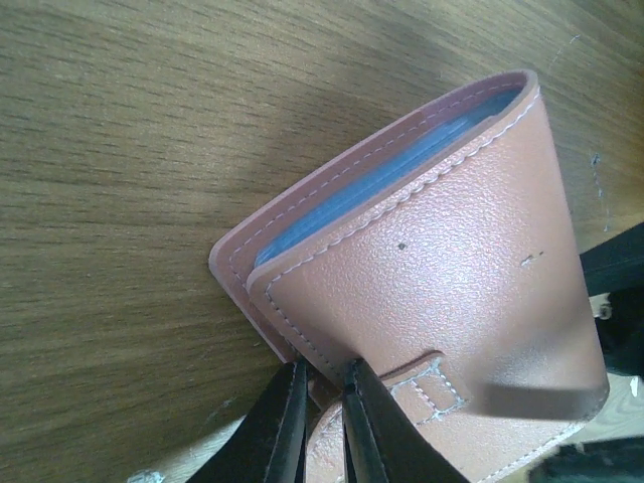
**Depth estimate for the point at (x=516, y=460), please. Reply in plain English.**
The point at (x=516, y=460) lies at roughly 11.7 cm from the camera.

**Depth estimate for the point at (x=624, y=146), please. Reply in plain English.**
The point at (x=624, y=146) lies at roughly 18.1 cm from the camera.

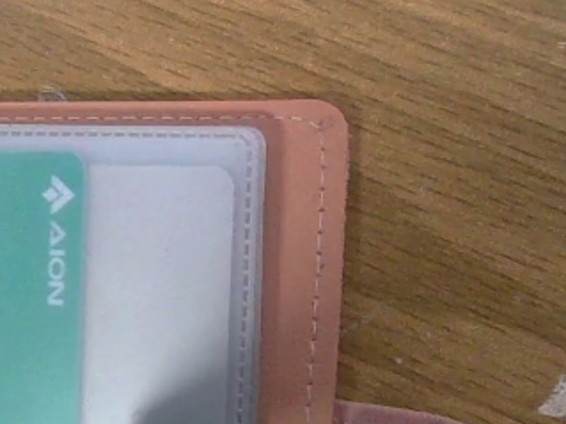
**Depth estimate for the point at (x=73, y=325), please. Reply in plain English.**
The point at (x=73, y=325) lies at roughly 9.8 cm from the camera.

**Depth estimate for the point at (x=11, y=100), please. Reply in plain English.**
The point at (x=11, y=100) lies at roughly 11.1 cm from the camera.

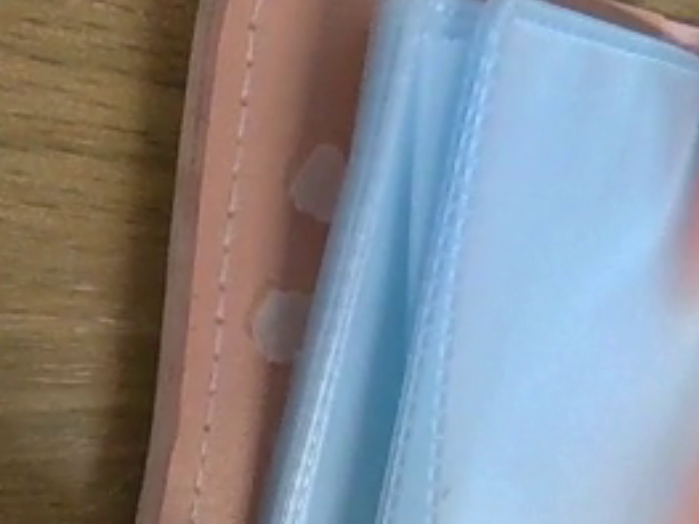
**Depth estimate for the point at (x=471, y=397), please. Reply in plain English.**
The point at (x=471, y=397) lies at roughly 9.9 cm from the camera.

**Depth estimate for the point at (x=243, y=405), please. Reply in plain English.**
The point at (x=243, y=405) lies at roughly 9.4 cm from the camera.

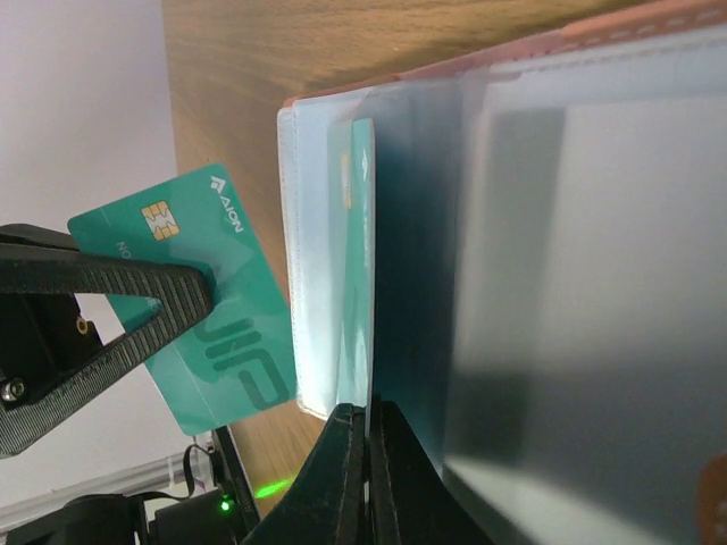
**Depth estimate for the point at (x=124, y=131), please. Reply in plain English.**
The point at (x=124, y=131) lies at roughly 45.6 cm from the camera.

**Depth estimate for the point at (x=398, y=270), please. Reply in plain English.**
The point at (x=398, y=270) lies at roughly 10.0 cm from the camera.

